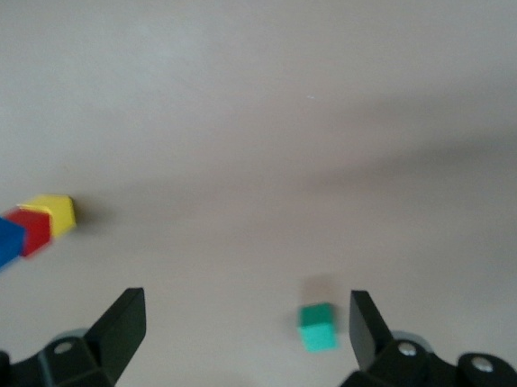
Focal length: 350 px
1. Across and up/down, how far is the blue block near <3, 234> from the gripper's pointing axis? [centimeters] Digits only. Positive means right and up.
[-32.4, -4.8]
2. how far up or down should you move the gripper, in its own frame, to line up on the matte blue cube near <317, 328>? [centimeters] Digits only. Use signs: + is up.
-21.6
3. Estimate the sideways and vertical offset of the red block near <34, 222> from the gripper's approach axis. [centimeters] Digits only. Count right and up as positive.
[-31.2, -4.4]
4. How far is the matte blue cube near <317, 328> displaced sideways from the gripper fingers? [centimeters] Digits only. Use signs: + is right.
7.9
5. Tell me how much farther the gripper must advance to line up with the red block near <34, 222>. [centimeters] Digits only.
30.5
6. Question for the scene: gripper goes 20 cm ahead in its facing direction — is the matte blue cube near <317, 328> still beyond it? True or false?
True.
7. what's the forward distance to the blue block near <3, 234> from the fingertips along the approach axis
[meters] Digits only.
0.265
